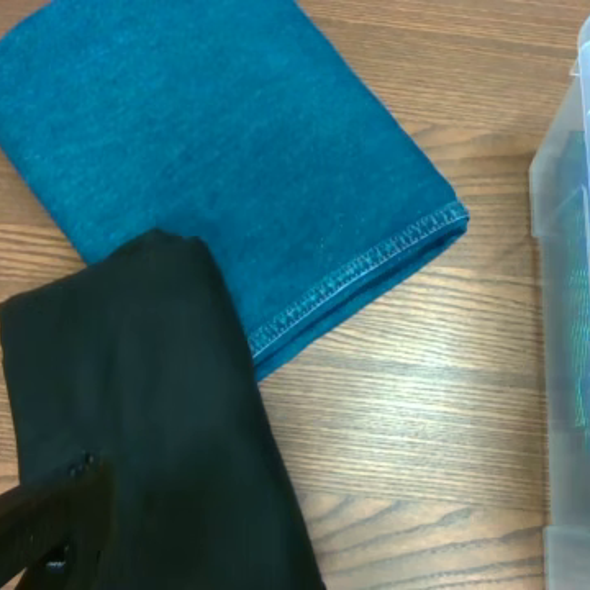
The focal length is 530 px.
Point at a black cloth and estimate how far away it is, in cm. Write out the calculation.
Pixel: (133, 392)
Endpoints: (22, 478), (261, 402)
Apparent size = sqrt((261 - 22)^2 + (478 - 402)^2) = 251 px
Physical size ≈ 14.5 cm
Distance from the camera = focal length * physical size / apparent size = 530 * 14.5 / 251 = 30.6 cm
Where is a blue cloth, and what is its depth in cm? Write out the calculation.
Pixel: (181, 115)
Endpoints: (83, 258), (334, 52)
Apparent size = sqrt((334 - 83)^2 + (258 - 52)^2) = 325 px
Physical size ≈ 21.9 cm
Distance from the camera = focal length * physical size / apparent size = 530 * 21.9 / 325 = 35.7 cm
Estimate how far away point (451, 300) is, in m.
0.387
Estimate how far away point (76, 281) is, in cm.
29.0
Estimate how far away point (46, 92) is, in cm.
34.5
